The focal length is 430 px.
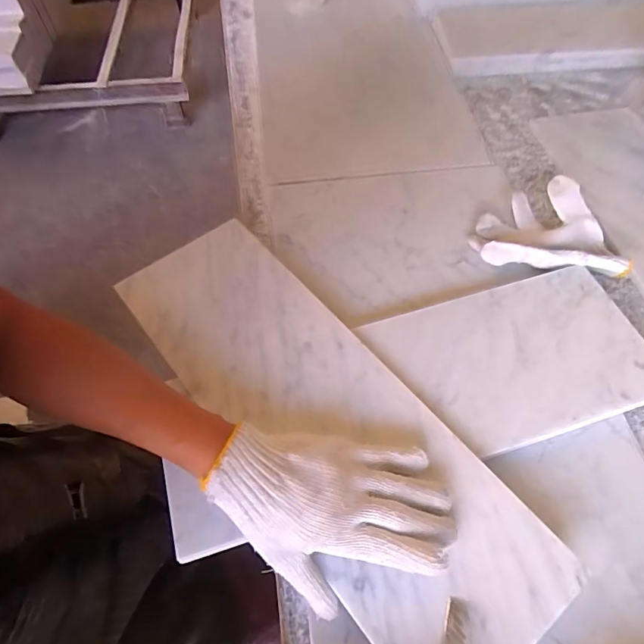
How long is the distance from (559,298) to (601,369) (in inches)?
3.20

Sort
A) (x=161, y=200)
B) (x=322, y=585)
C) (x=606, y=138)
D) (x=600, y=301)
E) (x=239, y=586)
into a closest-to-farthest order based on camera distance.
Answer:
(x=322, y=585), (x=600, y=301), (x=239, y=586), (x=606, y=138), (x=161, y=200)

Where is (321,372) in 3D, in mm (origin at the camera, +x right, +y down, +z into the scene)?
(-1, 47, 387)

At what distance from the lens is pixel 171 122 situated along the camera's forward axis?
80.72 inches

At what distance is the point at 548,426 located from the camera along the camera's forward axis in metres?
0.371

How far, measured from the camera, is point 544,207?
561 millimetres

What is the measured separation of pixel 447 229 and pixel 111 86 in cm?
199.1

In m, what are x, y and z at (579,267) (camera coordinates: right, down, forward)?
(0.269, -0.055, 0.463)

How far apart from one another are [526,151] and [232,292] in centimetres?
45.1

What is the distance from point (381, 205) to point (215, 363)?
28.4 centimetres

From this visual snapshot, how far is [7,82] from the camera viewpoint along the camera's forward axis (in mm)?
1804

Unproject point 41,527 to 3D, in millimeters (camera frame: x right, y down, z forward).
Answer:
(-224, 165, 329)

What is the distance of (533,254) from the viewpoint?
18.23 inches

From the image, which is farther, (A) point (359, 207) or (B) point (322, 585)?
(A) point (359, 207)

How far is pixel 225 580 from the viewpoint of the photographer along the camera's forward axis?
1.666 feet

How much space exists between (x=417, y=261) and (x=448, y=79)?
1.221 ft

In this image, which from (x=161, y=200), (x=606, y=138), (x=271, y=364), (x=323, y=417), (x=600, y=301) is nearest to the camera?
(x=323, y=417)

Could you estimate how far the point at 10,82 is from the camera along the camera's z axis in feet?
5.885

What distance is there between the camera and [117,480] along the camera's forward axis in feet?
1.506

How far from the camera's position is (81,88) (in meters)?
1.934

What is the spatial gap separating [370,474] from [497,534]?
0.349 feet

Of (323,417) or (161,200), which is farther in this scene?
(161,200)

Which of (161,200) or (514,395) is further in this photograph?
(161,200)
